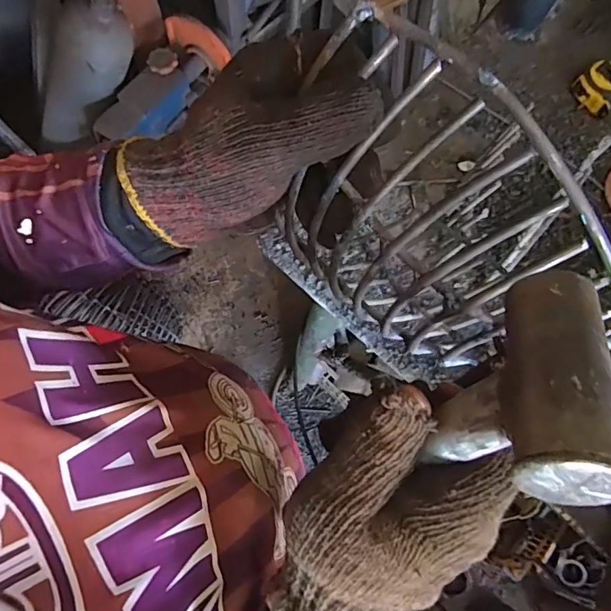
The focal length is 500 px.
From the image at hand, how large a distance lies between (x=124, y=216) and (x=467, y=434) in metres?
0.21

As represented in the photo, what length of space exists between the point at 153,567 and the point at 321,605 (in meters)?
0.09

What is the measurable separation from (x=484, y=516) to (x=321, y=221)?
156 millimetres

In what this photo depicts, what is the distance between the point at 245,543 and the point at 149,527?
2.95 inches

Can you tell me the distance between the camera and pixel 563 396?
14.2 cm

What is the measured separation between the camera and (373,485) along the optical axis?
0.651 feet

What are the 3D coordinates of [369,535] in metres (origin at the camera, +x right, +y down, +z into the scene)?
(0.025, 0.092, 0.196)

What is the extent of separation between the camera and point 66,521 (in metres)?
0.21

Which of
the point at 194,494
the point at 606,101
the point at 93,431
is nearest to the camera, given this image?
the point at 93,431

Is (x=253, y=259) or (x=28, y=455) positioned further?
(x=253, y=259)

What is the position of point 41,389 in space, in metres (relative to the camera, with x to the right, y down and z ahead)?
(-0.128, 0.041, 0.235)

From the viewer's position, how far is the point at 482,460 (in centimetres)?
19.5

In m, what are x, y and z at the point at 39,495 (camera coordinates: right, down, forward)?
(-0.112, 0.080, 0.203)

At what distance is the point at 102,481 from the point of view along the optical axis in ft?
0.80

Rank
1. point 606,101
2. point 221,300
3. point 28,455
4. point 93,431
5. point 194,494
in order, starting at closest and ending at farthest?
point 28,455 → point 93,431 → point 194,494 → point 606,101 → point 221,300

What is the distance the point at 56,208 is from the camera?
28.4cm

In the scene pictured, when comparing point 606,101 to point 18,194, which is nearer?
point 18,194

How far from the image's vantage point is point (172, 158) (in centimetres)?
25.3

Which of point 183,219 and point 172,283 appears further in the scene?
point 172,283

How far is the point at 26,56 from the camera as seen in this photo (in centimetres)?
144.2

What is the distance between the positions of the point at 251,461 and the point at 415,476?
15.1cm

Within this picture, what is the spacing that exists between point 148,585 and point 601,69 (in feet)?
2.17

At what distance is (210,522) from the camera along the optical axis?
28.5cm
